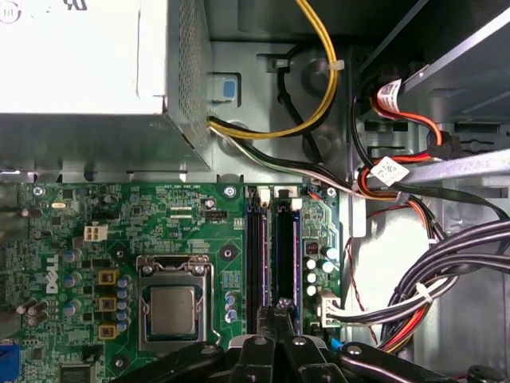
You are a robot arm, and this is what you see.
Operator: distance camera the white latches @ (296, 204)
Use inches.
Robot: 8.1 in.
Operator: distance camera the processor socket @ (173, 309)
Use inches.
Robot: 8.4 in.
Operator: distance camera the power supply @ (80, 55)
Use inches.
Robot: 3.2 in.
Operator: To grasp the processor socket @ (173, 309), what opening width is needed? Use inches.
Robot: 1.2 in.
